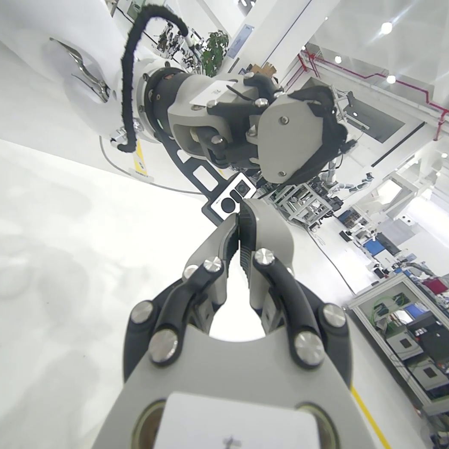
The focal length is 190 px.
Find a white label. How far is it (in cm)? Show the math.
Position in the image: (193, 423)
Edges: (161, 422), (315, 422)
Span in pixels = 315 - 161 = 154 px
Actual span ≈ 3.5 cm
Distance from the camera = focal length × actual span / span in pixels = 190 × 3.5 / 154 = 4.3 cm
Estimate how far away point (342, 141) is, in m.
0.114
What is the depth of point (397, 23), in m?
3.920
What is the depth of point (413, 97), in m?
4.955
